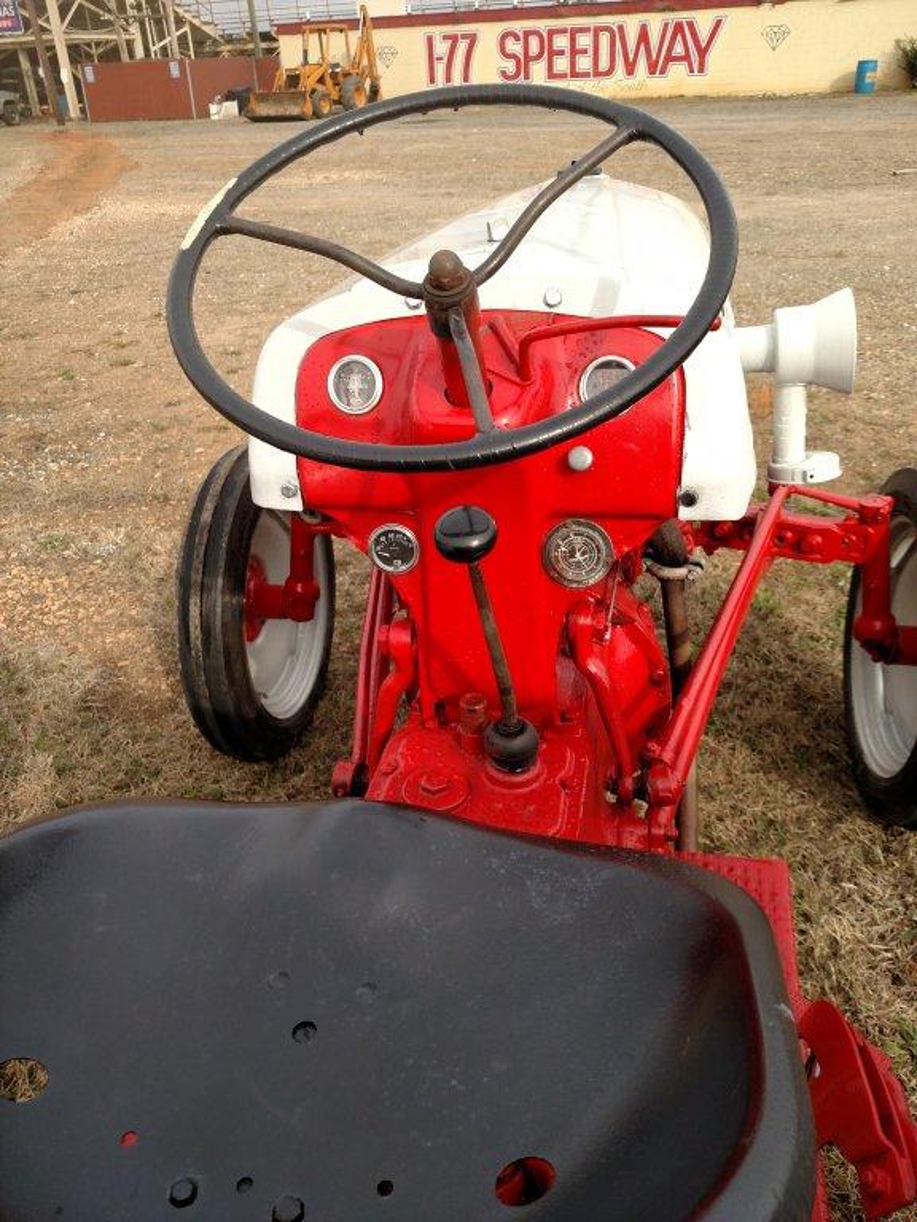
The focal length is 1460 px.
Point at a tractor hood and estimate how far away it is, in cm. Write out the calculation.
Location: (548, 279)
Edges: (285, 322), (729, 317)
Span in pixels = √((729 - 285)² + (322 - 317)²) = 444 px
Physical span ≈ 48.0 cm
Depth = focal length × physical span / span in pixels = 1460 × 48.0 / 444 = 157.8 cm
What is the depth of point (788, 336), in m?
1.684
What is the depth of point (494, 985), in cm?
109.4
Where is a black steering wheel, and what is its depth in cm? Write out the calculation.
Location: (502, 252)
Edges: (172, 333), (731, 218)
Span in pixels = √((731 - 172)² + (333 - 218)²) = 571 px
Physical span ≈ 52.6 cm
Depth = focal length × physical span / span in pixels = 1460 × 52.6 / 571 = 134.5 cm
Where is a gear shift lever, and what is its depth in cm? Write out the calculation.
Location: (472, 549)
Edges: (462, 505), (519, 769)
Span in pixels = √((519 - 462)² + (769 - 505)²) = 270 px
Physical span ≈ 25.3 cm
Depth = focal length × physical span / span in pixels = 1460 × 25.3 / 270 = 136.8 cm
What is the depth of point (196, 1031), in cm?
107.6
